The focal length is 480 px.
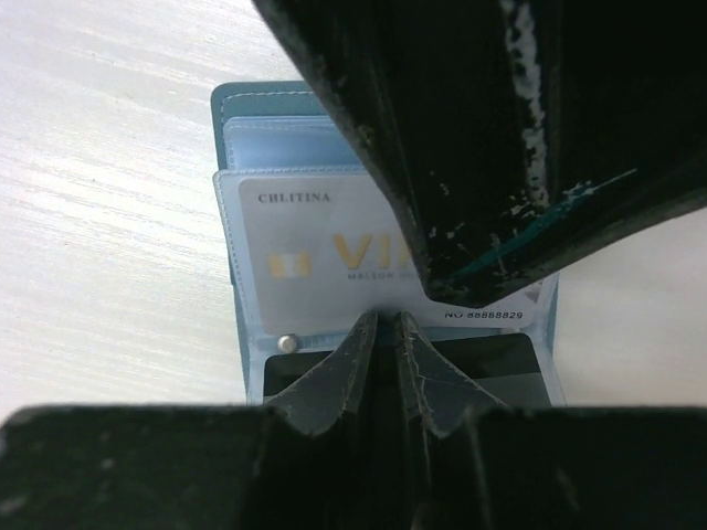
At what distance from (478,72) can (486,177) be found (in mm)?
16

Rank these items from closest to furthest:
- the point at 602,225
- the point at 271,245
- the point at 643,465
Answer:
the point at 643,465
the point at 602,225
the point at 271,245

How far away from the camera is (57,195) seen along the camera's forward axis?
144 mm

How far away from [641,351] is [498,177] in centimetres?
13.3

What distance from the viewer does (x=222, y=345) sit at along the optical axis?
156 mm

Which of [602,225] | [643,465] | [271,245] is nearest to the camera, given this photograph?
[643,465]

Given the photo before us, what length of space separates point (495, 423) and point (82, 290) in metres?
0.15

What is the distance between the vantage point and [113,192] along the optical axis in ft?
0.47

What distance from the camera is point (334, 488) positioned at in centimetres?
6.2

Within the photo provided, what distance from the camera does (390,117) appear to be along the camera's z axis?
65mm

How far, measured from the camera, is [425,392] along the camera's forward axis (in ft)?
0.28

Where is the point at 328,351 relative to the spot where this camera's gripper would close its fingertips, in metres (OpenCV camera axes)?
(-0.017, 0.010, 0.001)

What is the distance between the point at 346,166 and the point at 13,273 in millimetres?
106

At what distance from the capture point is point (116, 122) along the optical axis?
5.51 inches

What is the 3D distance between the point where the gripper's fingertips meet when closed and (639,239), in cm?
8.9

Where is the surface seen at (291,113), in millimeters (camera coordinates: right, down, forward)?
(-17, -42, 132)

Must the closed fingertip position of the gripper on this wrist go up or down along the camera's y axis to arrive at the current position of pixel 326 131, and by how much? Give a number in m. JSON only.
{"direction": "up", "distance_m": 0.052}

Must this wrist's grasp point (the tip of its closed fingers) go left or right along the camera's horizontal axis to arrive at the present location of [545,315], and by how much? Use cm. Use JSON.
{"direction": "right", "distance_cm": 5.2}

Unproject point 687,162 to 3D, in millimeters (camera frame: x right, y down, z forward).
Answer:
(38, -12, 51)

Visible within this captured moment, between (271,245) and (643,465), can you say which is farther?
(271,245)

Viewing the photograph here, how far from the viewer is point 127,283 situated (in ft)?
0.49

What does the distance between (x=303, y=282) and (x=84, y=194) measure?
0.225 ft

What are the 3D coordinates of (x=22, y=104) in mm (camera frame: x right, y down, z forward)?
(-91, -44, 138)

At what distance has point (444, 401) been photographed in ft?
0.26

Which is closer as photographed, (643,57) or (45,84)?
(643,57)

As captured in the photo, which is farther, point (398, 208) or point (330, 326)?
point (330, 326)

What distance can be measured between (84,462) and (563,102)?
0.06m
